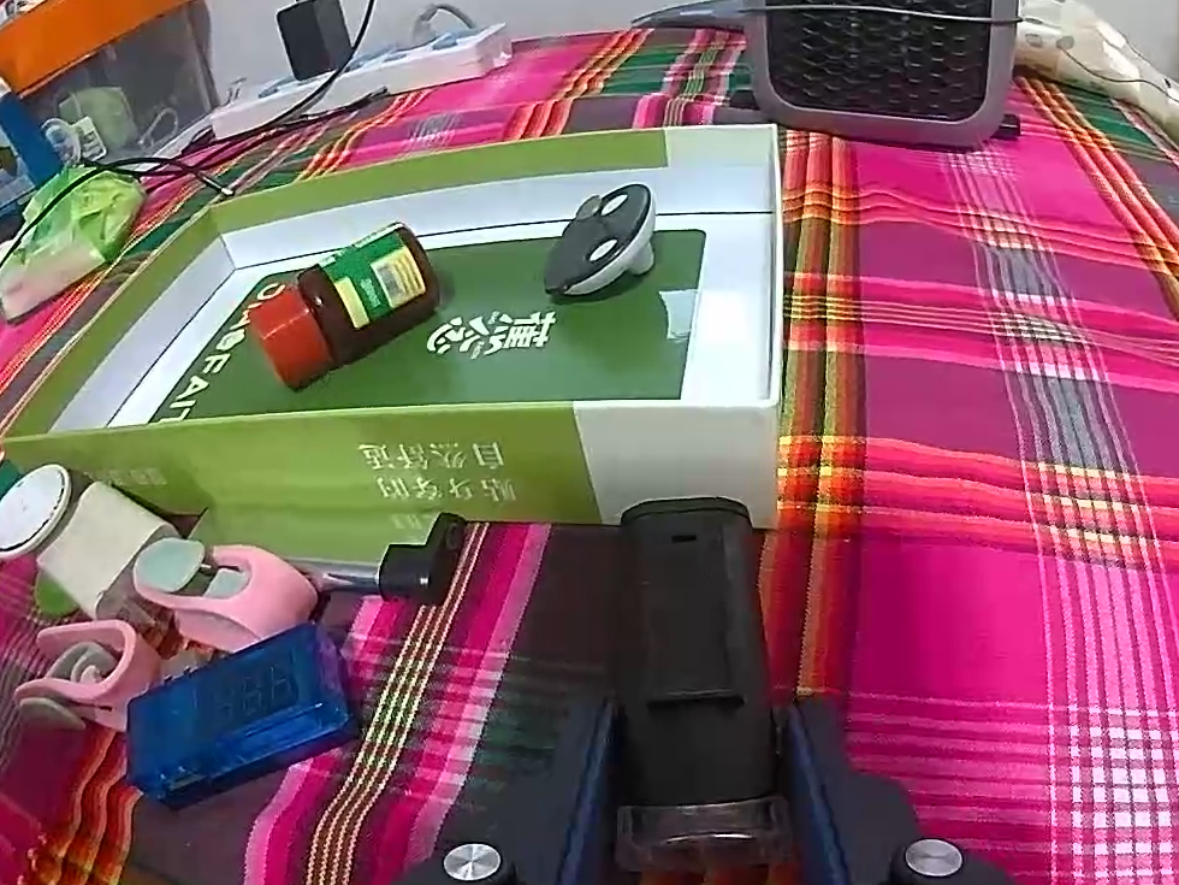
shallower of the black cylinder and the green box:
black cylinder
d(the green box at pixel (505, 461), the black cylinder at pixel (694, 654)) (centimeters):
6
